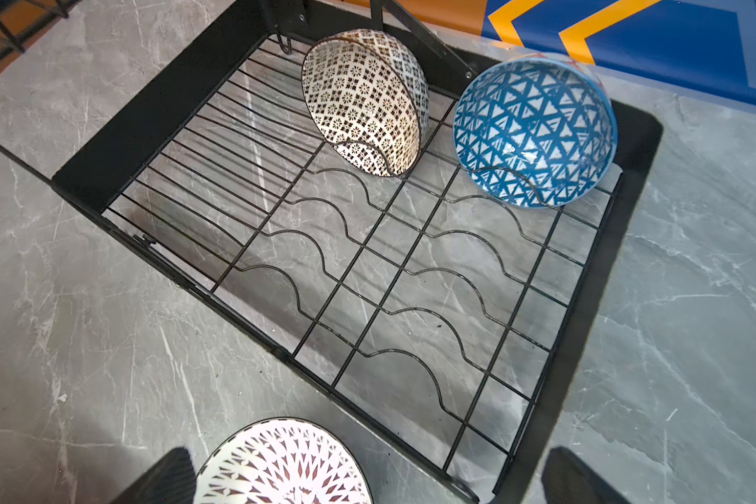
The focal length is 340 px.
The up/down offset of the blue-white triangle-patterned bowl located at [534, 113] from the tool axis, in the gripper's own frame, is 3 inches up.
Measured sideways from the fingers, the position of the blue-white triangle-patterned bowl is 5 inches to the right.
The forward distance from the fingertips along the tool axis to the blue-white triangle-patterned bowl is 10 inches.
